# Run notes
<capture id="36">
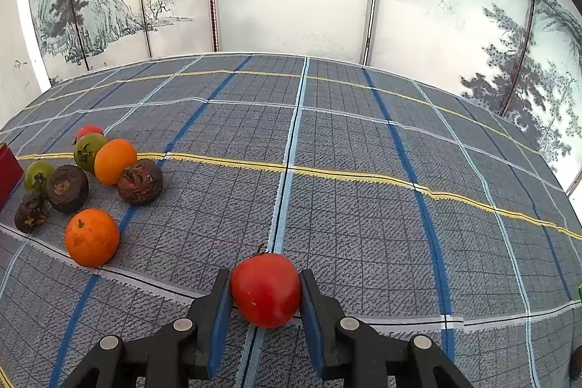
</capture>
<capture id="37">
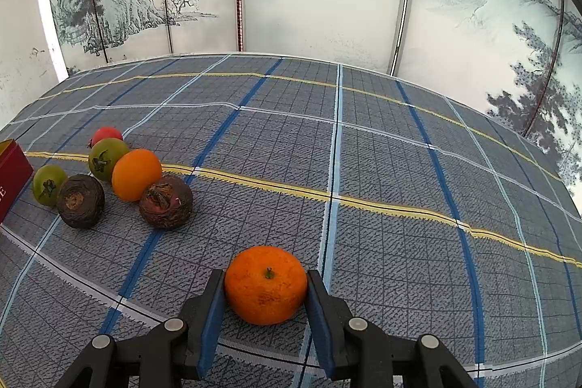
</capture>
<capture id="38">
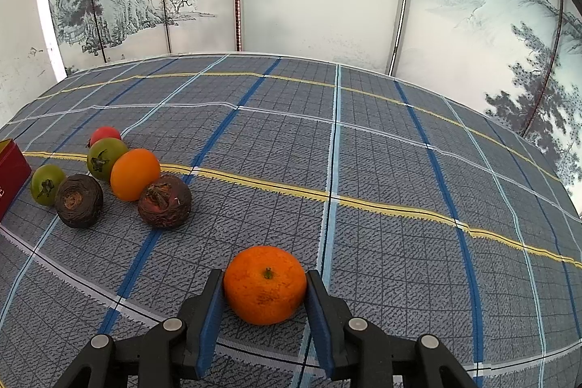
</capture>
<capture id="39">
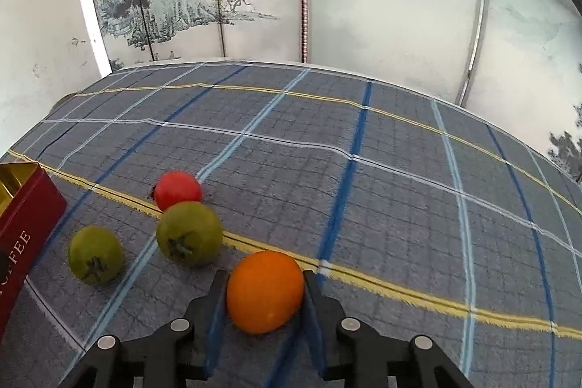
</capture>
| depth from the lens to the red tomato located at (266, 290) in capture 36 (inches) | 3.9 |
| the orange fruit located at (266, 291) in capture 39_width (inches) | 1.3 |
